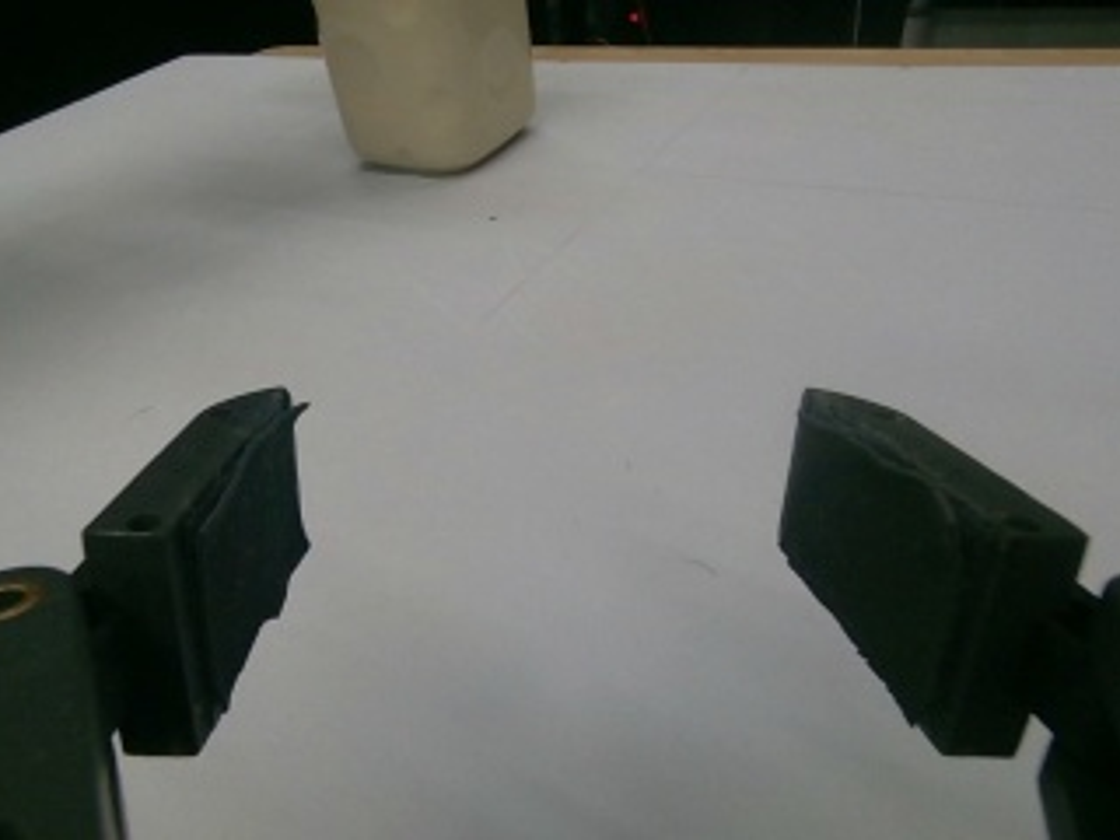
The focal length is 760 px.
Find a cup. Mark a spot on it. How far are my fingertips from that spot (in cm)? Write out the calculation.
Where the fingertips would meet: at (541, 478), depth ~ 11.2 cm
Cup: at (428, 82), depth ~ 33.3 cm
Forward = object depth - fingertip depth = 33.3 - 11.2 = 22.1 cm
Right of the fingertips ~ -3.1 cm
Down from the fingertips ~ -15.8 cm
Total distance = sqrt(forward**2 + right**2 + down**2) = sqrt(22.1**2 + (-3.1)**2 + (-15.8)**2) = 27.3 cm
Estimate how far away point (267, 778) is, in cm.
14.7
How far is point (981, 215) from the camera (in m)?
0.263
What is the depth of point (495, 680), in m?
0.156
